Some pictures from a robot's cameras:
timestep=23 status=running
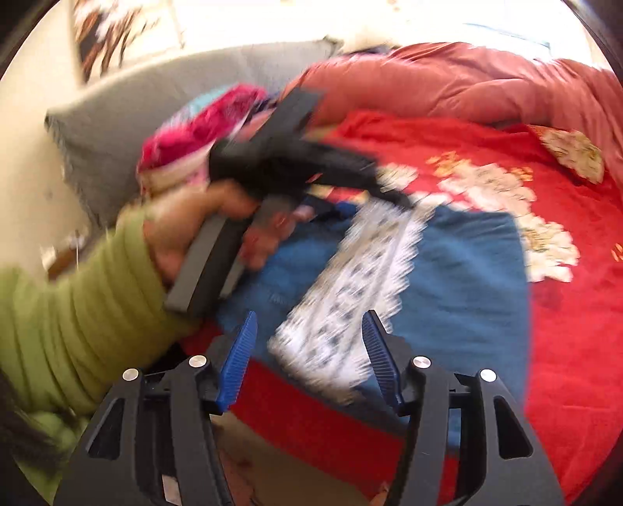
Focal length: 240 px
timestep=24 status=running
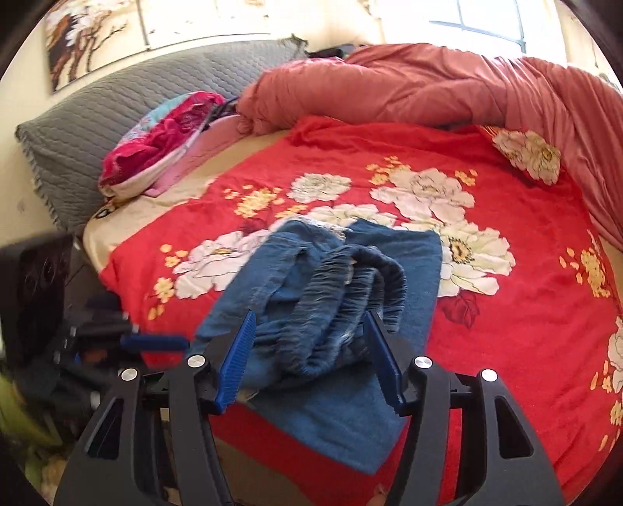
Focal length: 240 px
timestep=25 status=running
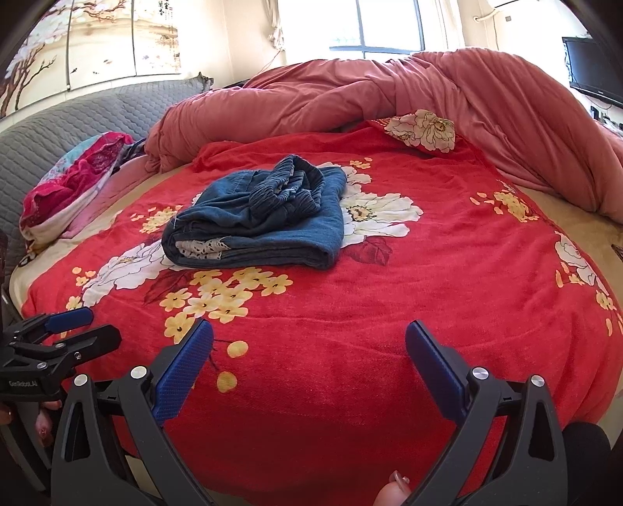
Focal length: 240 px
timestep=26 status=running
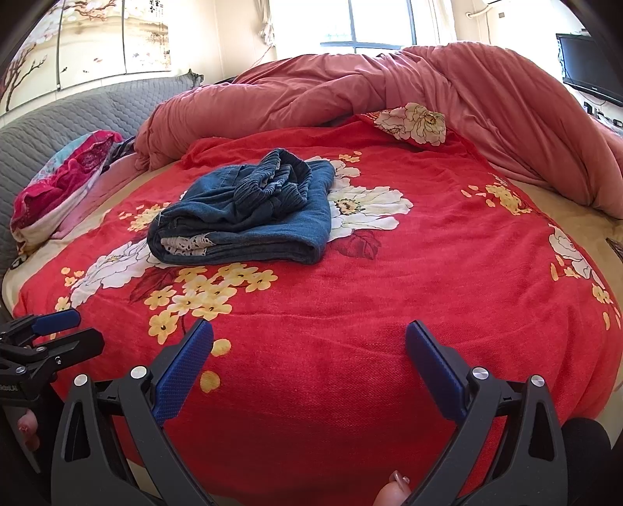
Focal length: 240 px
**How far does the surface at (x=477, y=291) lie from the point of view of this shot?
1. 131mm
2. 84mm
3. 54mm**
1.

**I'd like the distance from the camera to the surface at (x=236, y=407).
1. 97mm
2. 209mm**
1.

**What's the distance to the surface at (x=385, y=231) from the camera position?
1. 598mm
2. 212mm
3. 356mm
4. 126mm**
2.

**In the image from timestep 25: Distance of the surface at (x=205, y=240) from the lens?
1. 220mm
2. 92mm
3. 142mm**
1.

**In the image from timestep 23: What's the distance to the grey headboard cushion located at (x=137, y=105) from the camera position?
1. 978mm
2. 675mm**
2.

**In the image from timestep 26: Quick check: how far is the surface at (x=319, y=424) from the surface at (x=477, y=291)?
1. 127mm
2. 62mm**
1.

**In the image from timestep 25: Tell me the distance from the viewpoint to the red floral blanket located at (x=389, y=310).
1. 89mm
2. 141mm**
2.

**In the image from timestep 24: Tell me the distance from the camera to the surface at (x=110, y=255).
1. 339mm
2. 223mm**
1.

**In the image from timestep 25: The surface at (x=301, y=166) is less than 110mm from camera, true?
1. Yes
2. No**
2.

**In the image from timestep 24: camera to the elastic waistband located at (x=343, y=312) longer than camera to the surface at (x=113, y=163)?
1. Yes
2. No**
2.

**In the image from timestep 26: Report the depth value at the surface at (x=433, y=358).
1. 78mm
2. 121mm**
1.

